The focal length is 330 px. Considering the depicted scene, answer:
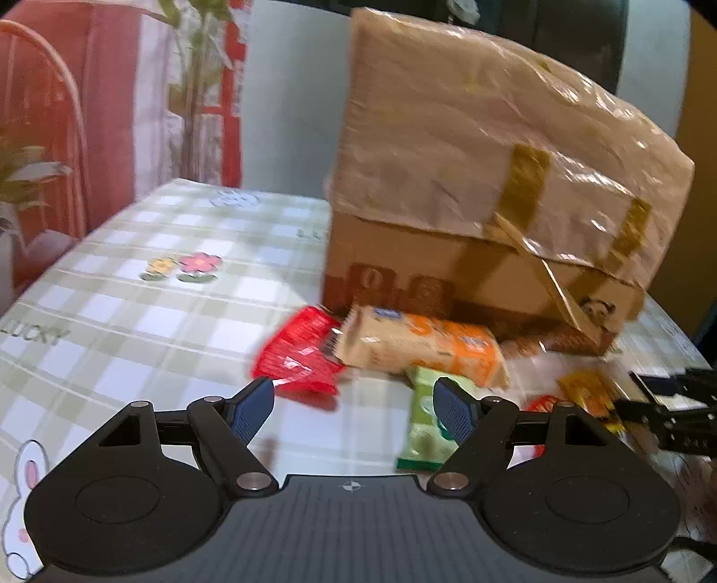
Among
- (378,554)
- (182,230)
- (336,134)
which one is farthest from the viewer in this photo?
(336,134)

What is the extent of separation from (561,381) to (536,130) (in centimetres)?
19.8

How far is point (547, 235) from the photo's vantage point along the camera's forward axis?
0.676 feet

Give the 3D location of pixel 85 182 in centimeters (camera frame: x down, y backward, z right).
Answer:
(-16.2, -32.5, -36.3)

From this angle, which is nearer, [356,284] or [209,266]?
[356,284]

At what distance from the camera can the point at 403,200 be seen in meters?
0.206

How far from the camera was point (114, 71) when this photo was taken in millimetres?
288

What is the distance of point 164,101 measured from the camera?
0.431m

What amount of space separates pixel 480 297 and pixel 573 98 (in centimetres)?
16.3

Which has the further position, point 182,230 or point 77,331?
point 182,230

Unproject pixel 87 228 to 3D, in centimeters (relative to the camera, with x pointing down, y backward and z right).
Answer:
(-10.5, -35.4, -37.4)

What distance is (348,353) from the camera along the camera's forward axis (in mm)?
213

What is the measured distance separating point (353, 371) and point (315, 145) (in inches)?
48.56

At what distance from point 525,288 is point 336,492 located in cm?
22.8

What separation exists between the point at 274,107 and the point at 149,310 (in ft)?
3.474

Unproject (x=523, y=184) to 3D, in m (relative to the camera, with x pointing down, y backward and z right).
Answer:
(-0.077, -0.188, 0.111)

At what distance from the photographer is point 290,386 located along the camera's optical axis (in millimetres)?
198

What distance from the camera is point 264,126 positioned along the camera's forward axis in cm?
104.3

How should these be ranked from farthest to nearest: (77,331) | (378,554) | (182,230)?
(182,230), (77,331), (378,554)

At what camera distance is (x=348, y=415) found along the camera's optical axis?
0.198m

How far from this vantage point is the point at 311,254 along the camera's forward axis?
13.67 inches

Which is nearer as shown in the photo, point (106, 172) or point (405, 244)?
point (405, 244)

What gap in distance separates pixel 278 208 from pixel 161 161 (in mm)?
275
